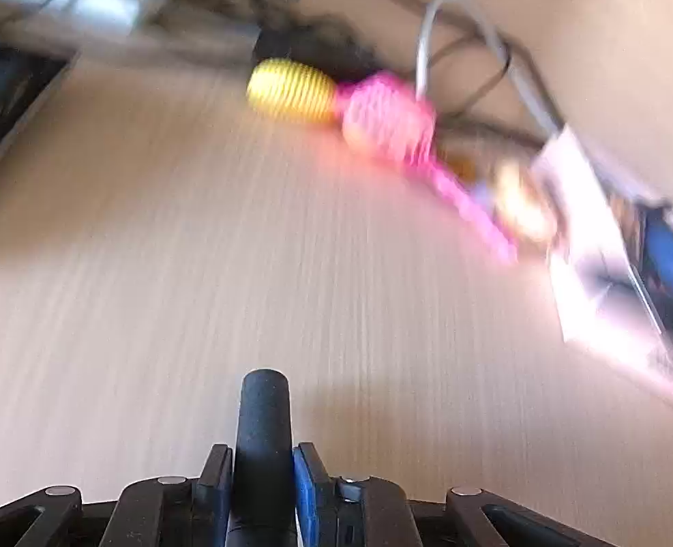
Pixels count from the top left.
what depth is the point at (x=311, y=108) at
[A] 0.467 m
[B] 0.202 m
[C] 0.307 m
C

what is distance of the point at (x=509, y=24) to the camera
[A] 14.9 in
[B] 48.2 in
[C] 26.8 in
A

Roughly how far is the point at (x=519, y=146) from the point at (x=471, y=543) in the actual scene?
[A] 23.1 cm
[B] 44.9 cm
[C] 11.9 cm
B

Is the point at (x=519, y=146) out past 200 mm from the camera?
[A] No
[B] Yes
B

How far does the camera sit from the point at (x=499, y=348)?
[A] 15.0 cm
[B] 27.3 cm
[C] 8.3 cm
B

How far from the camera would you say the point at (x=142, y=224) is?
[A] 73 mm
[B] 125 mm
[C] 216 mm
C

